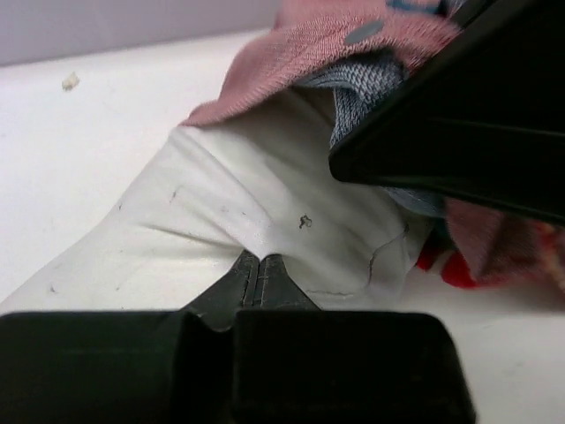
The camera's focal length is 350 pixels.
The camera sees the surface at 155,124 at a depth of 0.52 m.
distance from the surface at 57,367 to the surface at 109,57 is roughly 0.65 m
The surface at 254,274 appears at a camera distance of 0.11 m.
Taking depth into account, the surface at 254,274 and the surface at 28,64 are 0.64 m apart.
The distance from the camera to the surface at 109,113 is 0.52 m.
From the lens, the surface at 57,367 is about 0.03 m away.
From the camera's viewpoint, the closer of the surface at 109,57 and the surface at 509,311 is the surface at 509,311.
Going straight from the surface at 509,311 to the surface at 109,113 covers 0.63 m.
